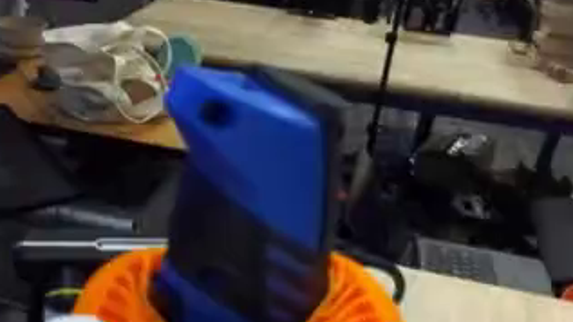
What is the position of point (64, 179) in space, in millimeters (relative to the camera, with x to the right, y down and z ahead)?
(-307, 26, 890)

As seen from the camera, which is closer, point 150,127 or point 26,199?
point 26,199

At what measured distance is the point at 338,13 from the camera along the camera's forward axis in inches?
117.89

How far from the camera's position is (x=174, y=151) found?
1357 millimetres

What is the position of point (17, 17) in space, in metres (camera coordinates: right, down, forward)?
(-0.730, -0.390, 1.771)

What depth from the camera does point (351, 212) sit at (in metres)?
1.127

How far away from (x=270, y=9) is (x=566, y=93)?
3.950ft

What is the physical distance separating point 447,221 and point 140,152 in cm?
167.7

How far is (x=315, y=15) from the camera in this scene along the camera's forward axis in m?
2.941

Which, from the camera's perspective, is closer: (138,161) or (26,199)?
(26,199)

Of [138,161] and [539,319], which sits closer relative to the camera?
[539,319]

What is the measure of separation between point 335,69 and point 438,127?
1.289 metres

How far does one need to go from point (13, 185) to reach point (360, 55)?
1724 mm

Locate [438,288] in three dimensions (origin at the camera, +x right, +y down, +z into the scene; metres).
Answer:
(0.199, 0.169, 0.884)

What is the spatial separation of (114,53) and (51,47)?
132 mm

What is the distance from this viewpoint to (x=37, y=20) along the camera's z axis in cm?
176.0

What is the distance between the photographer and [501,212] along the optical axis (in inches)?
108.36

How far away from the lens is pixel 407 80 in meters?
2.303

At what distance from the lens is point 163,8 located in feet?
8.618

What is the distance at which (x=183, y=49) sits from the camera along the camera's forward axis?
170.1 cm

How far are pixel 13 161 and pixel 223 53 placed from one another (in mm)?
1295
